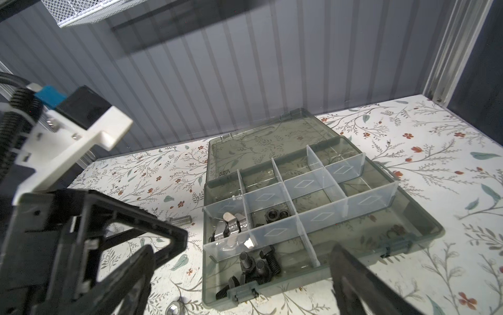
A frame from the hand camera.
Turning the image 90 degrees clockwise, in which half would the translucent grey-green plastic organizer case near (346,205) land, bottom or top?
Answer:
bottom
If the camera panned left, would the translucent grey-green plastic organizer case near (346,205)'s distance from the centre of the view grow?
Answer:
yes
